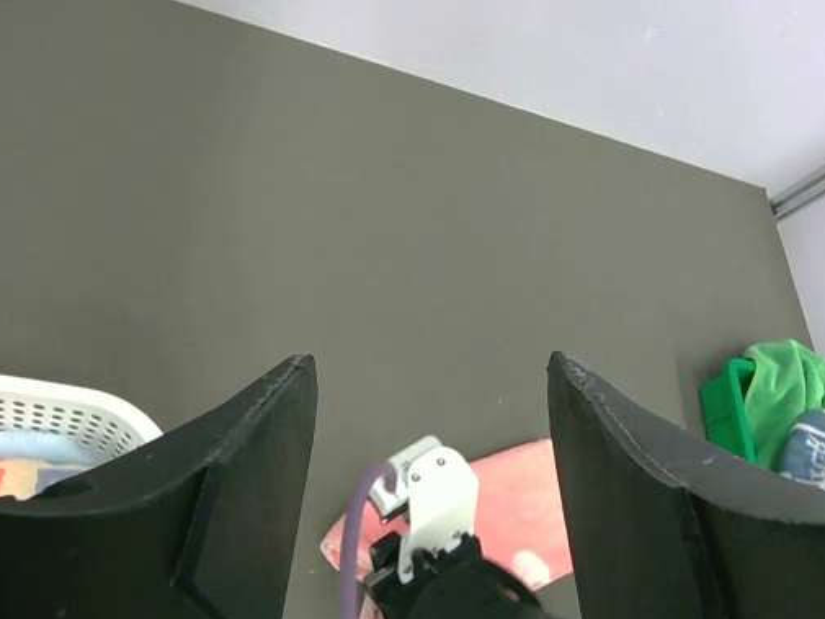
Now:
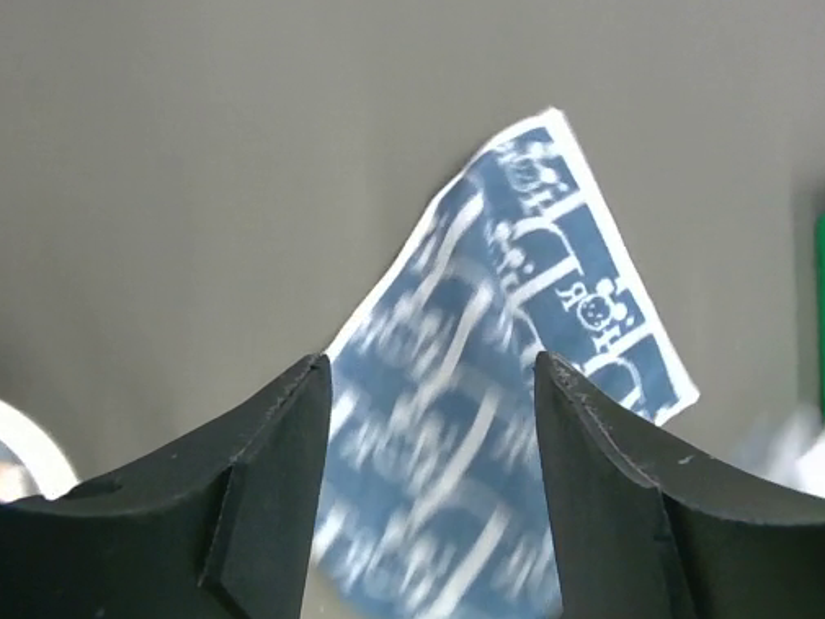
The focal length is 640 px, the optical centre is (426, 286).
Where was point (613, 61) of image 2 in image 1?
[533, 271]
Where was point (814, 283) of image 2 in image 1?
[703, 435]
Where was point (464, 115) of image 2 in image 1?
[431, 298]
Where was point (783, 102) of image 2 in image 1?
[661, 305]
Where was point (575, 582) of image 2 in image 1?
on the gripper
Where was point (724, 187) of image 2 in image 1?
[622, 359]
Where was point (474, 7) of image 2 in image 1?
[438, 234]
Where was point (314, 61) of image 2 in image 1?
[335, 259]
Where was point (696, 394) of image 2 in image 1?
hidden
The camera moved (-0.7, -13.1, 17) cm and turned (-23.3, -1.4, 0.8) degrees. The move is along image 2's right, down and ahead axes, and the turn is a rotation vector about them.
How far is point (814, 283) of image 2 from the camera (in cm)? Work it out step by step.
Same point in image 1: (703, 435)
Lens distortion: small
Without the rotation = (703, 435) rotated by (23.3, 1.4, -0.8) degrees = (719, 167)
Parallax in y = 167 - 283 = -116 px
Pixels from centre = 167 - 286 = -119 px
Depth = (focal length * move down - pixels from centre * move ahead) / parallax = (640 * (-13.1) - (-119) * 17) / (-116) = (-8384 - (-2023)) / (-116) = -6361 / (-116) = 54.8 cm
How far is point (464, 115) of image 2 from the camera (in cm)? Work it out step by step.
Same point in image 1: (431, 298)
Lens distortion: small
Without the rotation = (431, 298) rotated by (23.3, 1.4, -0.8) degrees = (446, 24)
Parallax in y = 24 - 115 = -91 px
Pixels from centre = 24 - 286 = -262 px
Depth = (focal length * move down - pixels from centre * move ahead) / parallax = (640 * (-13.1) - (-262) * 17) / (-91) = (-8384 - (-4454)) / (-91) = -3930 / (-91) = 43.2 cm
